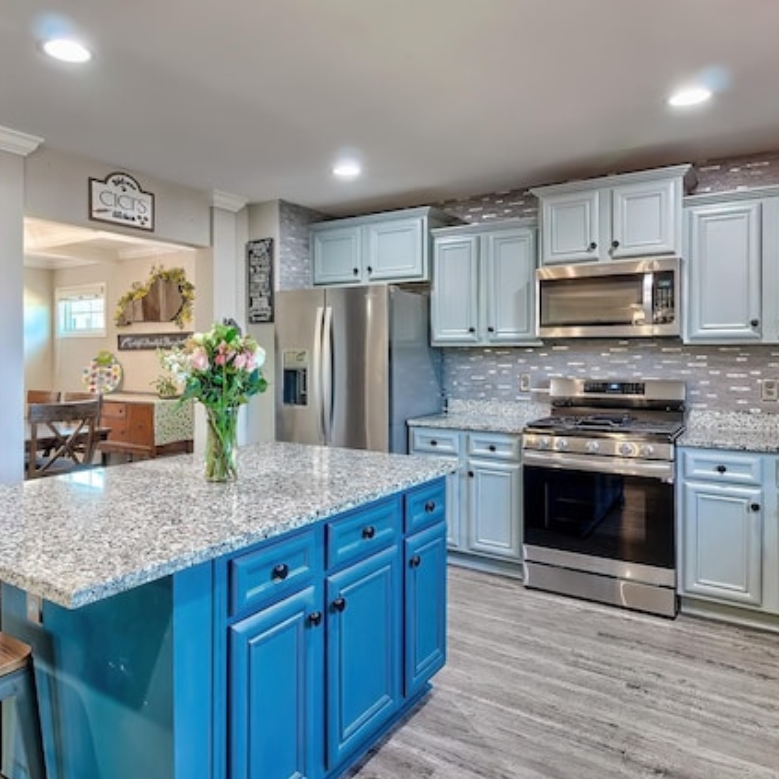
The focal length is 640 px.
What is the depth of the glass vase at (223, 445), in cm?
208.8
